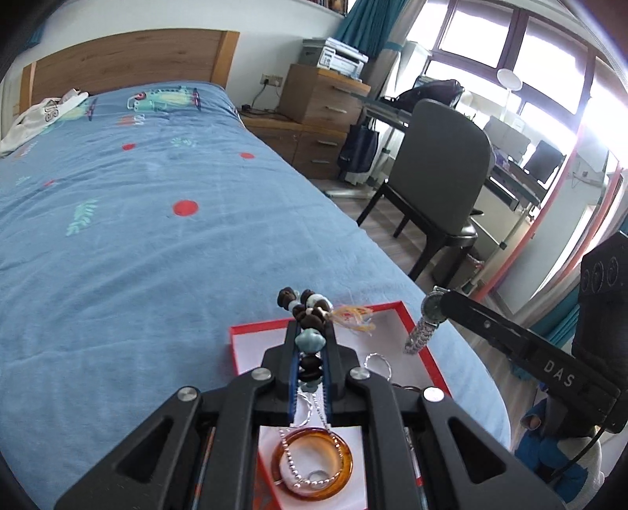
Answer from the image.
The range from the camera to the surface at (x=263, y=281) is 29.5 centimetres.
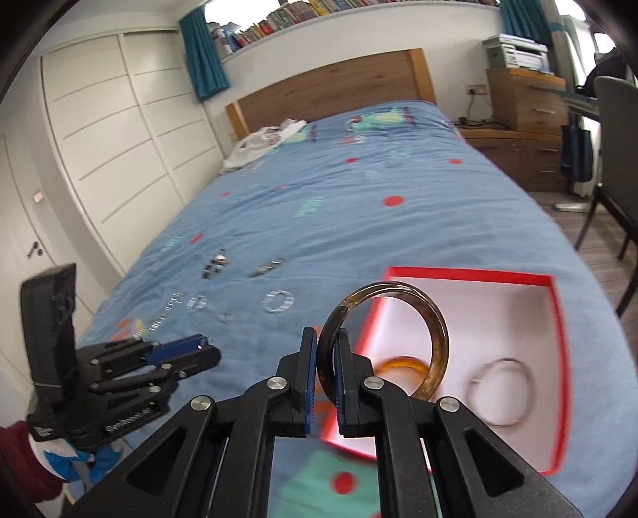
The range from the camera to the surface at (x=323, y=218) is 51.1 centimetres.
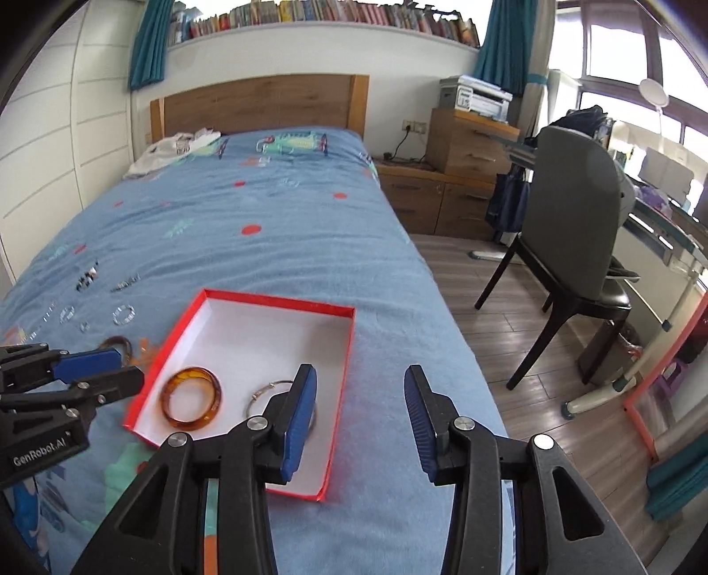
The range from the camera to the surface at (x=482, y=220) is 167.1 centimetres.
